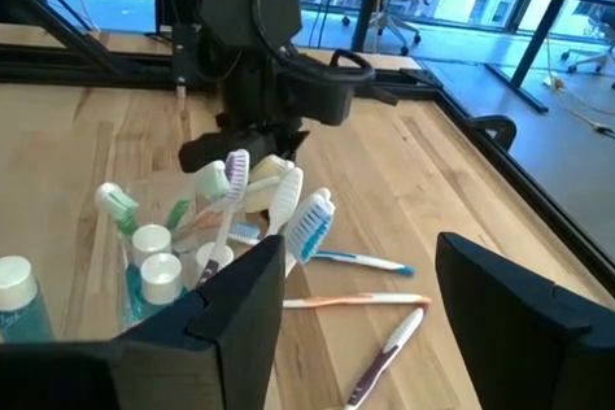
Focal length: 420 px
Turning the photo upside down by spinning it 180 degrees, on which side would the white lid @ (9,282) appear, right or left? right
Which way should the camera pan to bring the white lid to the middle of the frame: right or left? left
